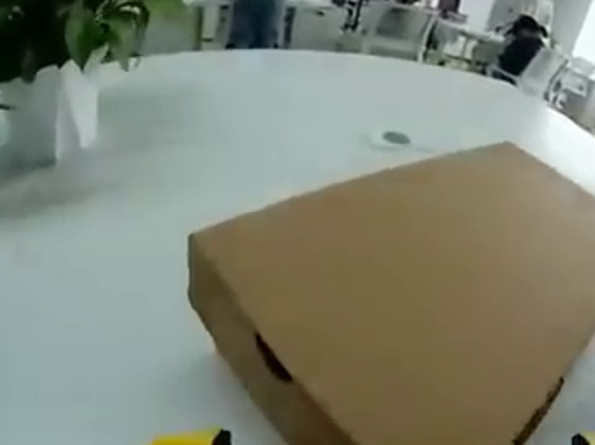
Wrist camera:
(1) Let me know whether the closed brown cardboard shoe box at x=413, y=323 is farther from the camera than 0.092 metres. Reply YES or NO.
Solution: YES
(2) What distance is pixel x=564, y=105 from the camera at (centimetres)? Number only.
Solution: 368.6
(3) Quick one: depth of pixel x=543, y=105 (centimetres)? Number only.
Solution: 89.2
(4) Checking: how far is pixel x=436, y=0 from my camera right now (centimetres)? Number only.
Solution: 318.9
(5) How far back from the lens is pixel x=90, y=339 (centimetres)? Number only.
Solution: 22.1
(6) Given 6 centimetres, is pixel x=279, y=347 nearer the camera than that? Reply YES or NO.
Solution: NO
